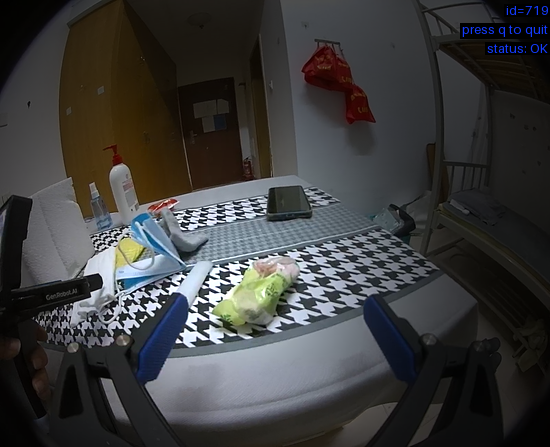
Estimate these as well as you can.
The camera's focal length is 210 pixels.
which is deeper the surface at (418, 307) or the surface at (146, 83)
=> I'd go with the surface at (146, 83).
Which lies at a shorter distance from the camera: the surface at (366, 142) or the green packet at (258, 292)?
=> Going with the green packet at (258, 292).
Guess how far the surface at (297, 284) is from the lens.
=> That's 208 mm.
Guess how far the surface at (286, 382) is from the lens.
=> It's 116 mm away.
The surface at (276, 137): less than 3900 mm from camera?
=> Yes.
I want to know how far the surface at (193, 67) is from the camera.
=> Approximately 2725 mm.
